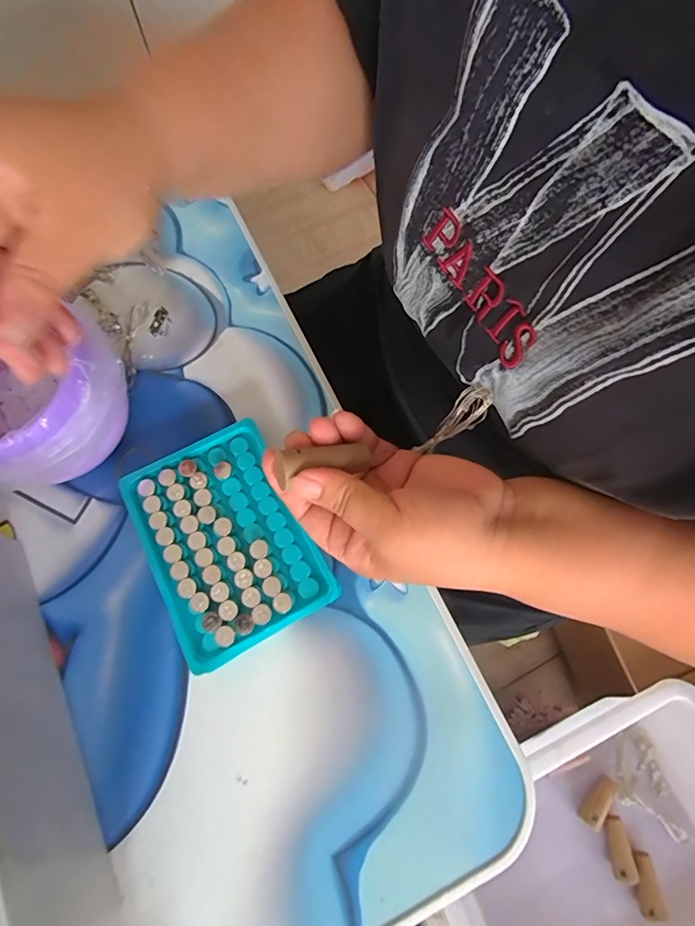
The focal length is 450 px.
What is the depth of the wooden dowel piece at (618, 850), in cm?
44.4
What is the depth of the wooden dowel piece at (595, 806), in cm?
45.2
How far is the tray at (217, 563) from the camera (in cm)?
28.8
